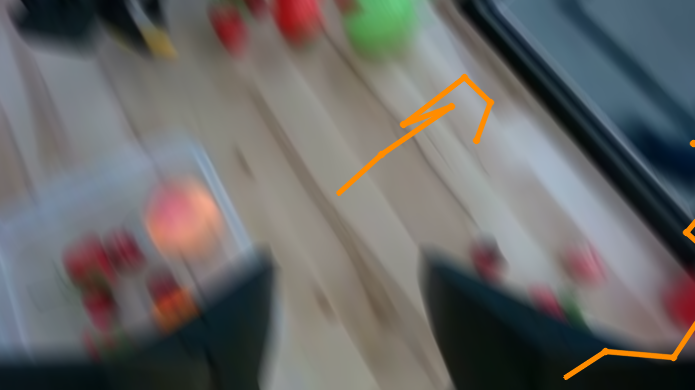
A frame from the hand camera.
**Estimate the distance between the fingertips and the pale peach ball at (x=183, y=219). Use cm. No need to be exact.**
21

